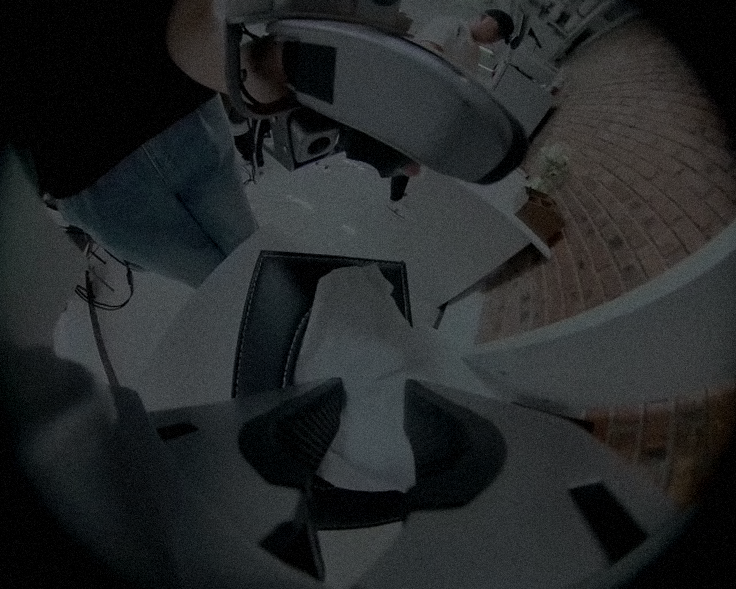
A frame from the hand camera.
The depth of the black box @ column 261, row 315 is 10.6 cm.
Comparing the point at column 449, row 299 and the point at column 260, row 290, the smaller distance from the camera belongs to the point at column 260, row 290.
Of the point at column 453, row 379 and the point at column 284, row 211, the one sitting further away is the point at column 284, row 211.
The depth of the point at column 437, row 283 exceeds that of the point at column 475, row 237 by 32.0 cm.
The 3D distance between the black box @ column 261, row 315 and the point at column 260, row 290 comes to 1.9 cm.
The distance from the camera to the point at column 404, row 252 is 84.4 cm.
